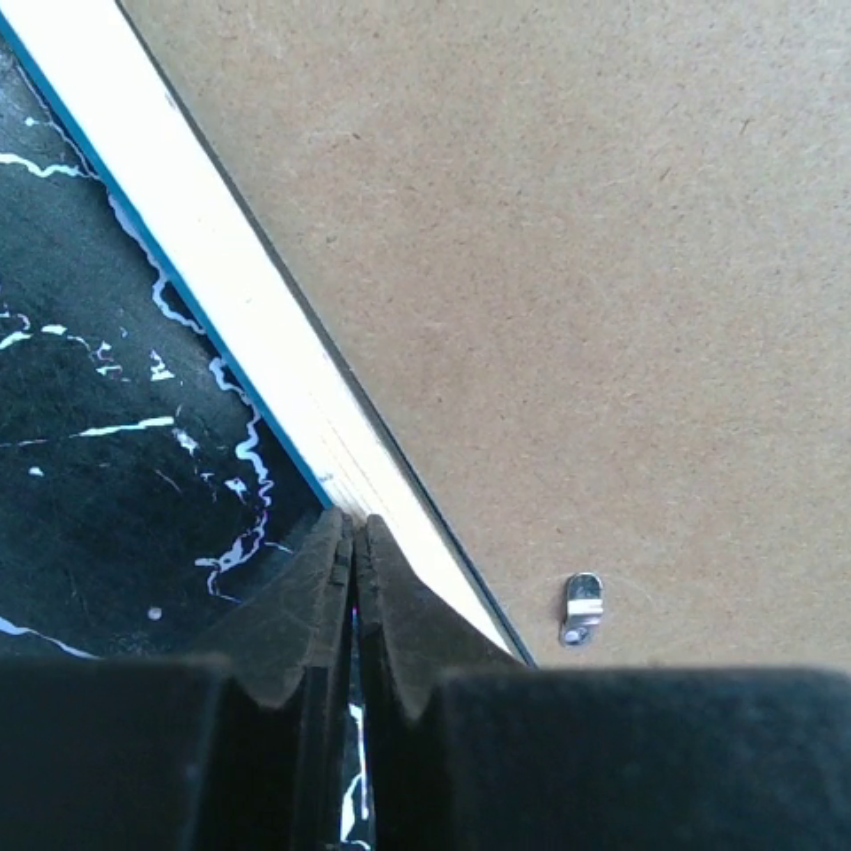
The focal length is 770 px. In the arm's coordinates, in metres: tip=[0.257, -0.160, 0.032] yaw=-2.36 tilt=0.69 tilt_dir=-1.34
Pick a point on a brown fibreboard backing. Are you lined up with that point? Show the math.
Brown fibreboard backing: at (704, 247)
Going straight down, the gripper lands at: (316, 488)
Error right in the image ≈ 0.079 m
Error up in the image ≈ 0.051 m
Image right, in the arm's axes = (cos(yaw), sin(yaw)) = (cos(-2.36), sin(-2.36)) = (-0.710, -0.704)
Image up, in the arm's axes = (-sin(yaw), cos(yaw)) = (0.704, -0.710)
Move = error right × image right + error up × image up = 0.079 × (-0.710, -0.704) + 0.051 × (0.704, -0.710) = (-0.020, -0.092) m
Target = tip + move = (0.257, -0.160) + (-0.020, -0.092) = (0.237, -0.252) m
Length of the move = √((-0.020)² + (-0.092)²) = 0.094 m
Lined up (within 0.02 m)? 0.094 ≥ 0.02, so no
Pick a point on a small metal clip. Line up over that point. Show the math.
Small metal clip: at (584, 585)
Going straight down, the gripper lands at: (316, 488)
Error right in the image ≈ 0.067 m
Error up in the image ≈ -0.033 m
Image right, in the arm's axes = (cos(yaw), sin(yaw)) = (cos(-2.36), sin(-2.36)) = (-0.710, -0.704)
Image up, in the arm's axes = (-sin(yaw), cos(yaw)) = (0.704, -0.710)
Move = error right × image right + error up × image up = 0.067 × (-0.710, -0.704) + (-0.033) × (0.704, -0.710) = (-0.071, -0.024) m
Target = tip + move = (0.257, -0.160) + (-0.071, -0.024) = (0.186, -0.184) m
Length of the move = √((-0.071)² + (-0.024)²) = 0.075 m
Lined up already (within 0.02 m)? 0.075 ≥ 0.02, so no
